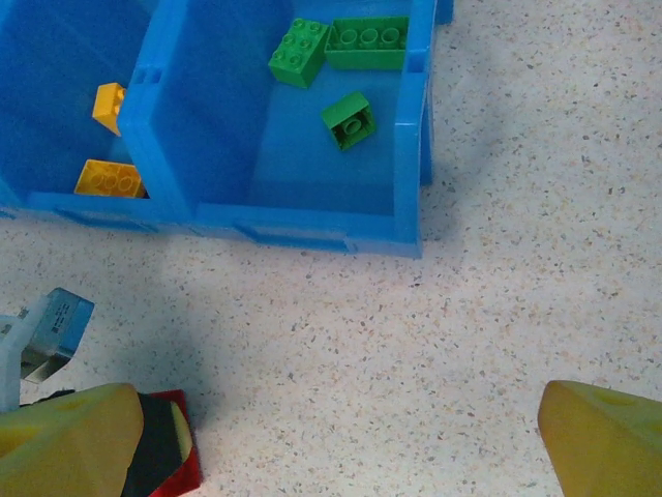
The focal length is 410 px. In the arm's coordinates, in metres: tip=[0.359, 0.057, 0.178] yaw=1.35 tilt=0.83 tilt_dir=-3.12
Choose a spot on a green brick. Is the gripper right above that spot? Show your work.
Green brick: pixel (362, 41)
Where the gripper would land: (407, 396)
Error right in the image ≈ -0.012 m
Error up in the image ≈ 0.248 m
Image right, in the arm's axes = (cos(yaw), sin(yaw)) = (cos(1.35), sin(1.35)) = (0.219, 0.976)
Image up, in the arm's axes = (-sin(yaw), cos(yaw)) = (-0.976, 0.219)
Move = error right · image right + error up · image up = -0.012 · (0.219, 0.976) + 0.248 · (-0.976, 0.219) = (-0.245, 0.043) m
New position = tip + move = (0.359, 0.057) + (-0.245, 0.043) = (0.114, 0.100) m
Length of the move = √((-0.245)² + 0.043²) = 0.249 m
Lined up (within 0.02 m)? 0.249 ≥ 0.02, so no
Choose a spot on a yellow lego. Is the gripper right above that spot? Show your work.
Yellow lego: pixel (111, 93)
Where the gripper would land: (407, 396)
Error right in the image ≈ -0.228 m
Error up in the image ≈ 0.244 m
Image right, in the arm's axes = (cos(yaw), sin(yaw)) = (cos(1.35), sin(1.35)) = (0.219, 0.976)
Image up, in the arm's axes = (-sin(yaw), cos(yaw)) = (-0.976, 0.219)
Move = error right · image right + error up · image up = -0.228 · (0.219, 0.976) + 0.244 · (-0.976, 0.219) = (-0.288, -0.169) m
New position = tip + move = (0.359, 0.057) + (-0.288, -0.169) = (0.071, -0.112) m
Length of the move = √((-0.288)² + (-0.169)²) = 0.334 m
Lined up (within 0.02 m)? 0.334 ≥ 0.02, so no
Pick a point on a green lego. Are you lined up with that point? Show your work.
Green lego: pixel (297, 59)
Where the gripper would land: (407, 396)
Error right in the image ≈ -0.063 m
Error up in the image ≈ 0.246 m
Image right, in the arm's axes = (cos(yaw), sin(yaw)) = (cos(1.35), sin(1.35)) = (0.219, 0.976)
Image up, in the arm's axes = (-sin(yaw), cos(yaw)) = (-0.976, 0.219)
Move = error right · image right + error up · image up = -0.063 · (0.219, 0.976) + 0.246 · (-0.976, 0.219) = (-0.254, -0.008) m
New position = tip + move = (0.359, 0.057) + (-0.254, -0.008) = (0.105, 0.049) m
Length of the move = √((-0.254)² + (-0.008)²) = 0.254 m
Lined up (within 0.02 m)? 0.254 ≥ 0.02, so no
